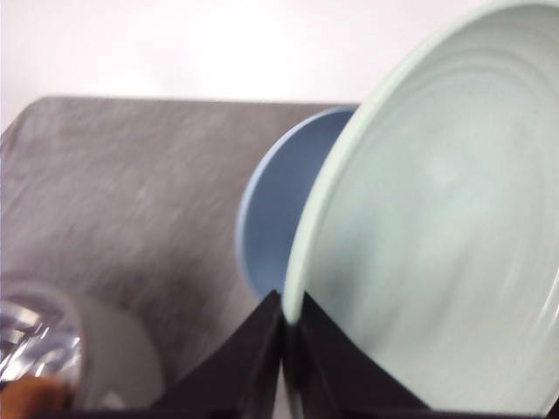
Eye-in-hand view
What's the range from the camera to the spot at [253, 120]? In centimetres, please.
The camera is 61.7 centimetres from the spot at [253, 120].
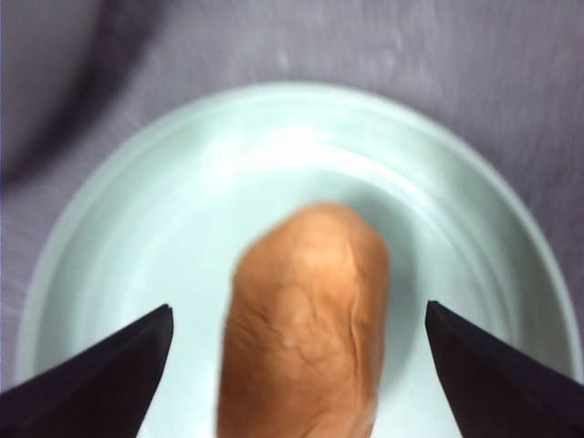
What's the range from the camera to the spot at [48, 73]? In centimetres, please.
The camera is 17.5 centimetres from the spot at [48, 73].
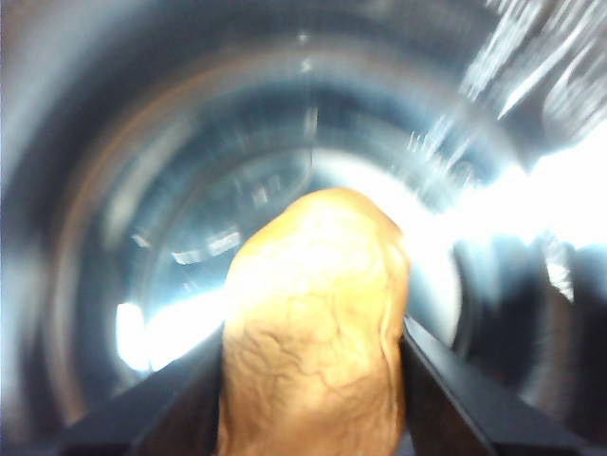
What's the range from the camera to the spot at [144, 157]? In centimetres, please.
The camera is 16.9 centimetres from the spot at [144, 157].
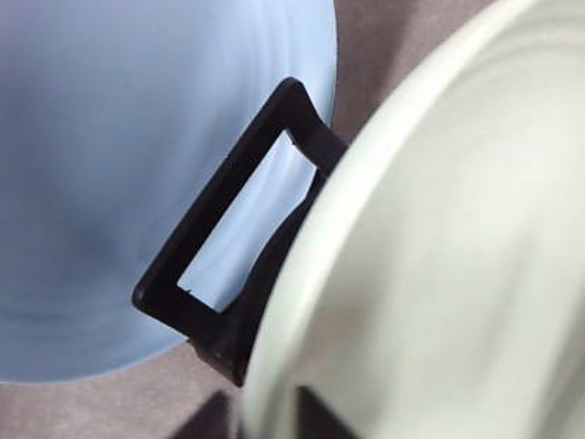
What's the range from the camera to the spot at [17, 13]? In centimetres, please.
The camera is 20.2 centimetres from the spot at [17, 13].
